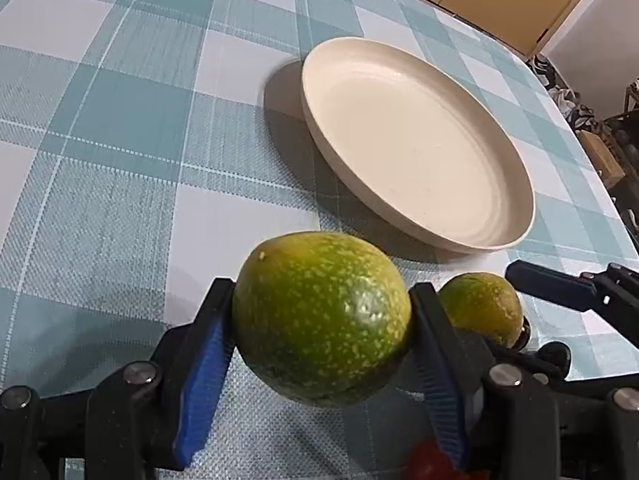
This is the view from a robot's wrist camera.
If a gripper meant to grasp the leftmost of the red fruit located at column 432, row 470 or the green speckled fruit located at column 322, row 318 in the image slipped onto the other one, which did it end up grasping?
The red fruit
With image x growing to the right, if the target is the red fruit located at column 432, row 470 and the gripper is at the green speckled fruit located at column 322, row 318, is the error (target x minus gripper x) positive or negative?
Positive
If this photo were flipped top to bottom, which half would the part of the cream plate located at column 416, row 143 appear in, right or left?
Right
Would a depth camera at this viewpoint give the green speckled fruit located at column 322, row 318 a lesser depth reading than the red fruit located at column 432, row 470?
Yes
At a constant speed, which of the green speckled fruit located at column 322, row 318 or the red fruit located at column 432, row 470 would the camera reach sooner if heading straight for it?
The green speckled fruit
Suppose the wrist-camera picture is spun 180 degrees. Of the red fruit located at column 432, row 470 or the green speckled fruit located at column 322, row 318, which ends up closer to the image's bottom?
The green speckled fruit
